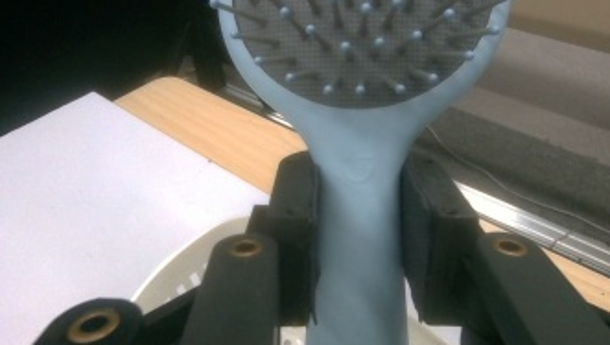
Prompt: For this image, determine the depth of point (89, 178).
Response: 37 centimetres

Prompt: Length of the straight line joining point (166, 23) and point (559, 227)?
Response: 138 centimetres

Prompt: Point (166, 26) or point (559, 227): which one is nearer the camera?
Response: point (559, 227)

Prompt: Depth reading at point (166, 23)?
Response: 133 centimetres

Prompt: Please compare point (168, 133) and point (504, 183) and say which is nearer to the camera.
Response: point (168, 133)

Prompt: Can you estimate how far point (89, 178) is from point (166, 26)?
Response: 111 centimetres

